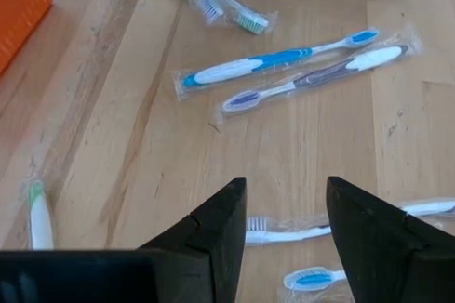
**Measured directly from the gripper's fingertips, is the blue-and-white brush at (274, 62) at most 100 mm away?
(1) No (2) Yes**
1

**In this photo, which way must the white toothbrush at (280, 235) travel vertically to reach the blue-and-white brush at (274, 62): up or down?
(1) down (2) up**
2

